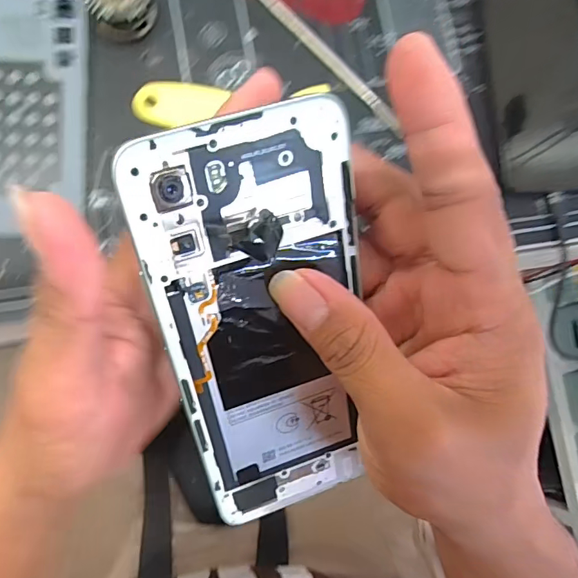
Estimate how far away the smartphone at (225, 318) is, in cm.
17.3
